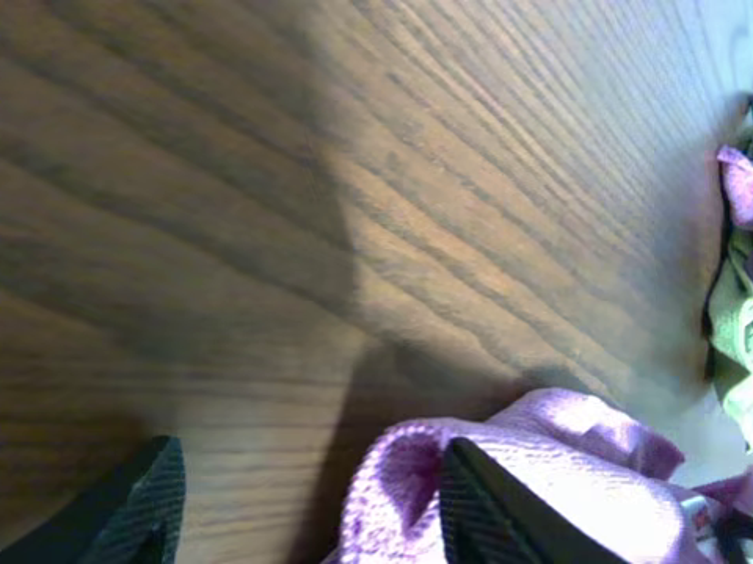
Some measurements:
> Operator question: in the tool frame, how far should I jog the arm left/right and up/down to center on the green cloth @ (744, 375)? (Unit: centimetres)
You'd move 33.1 centimetres right and 15.8 centimetres down.
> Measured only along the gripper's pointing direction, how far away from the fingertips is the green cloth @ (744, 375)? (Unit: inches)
9.5 inches ahead.
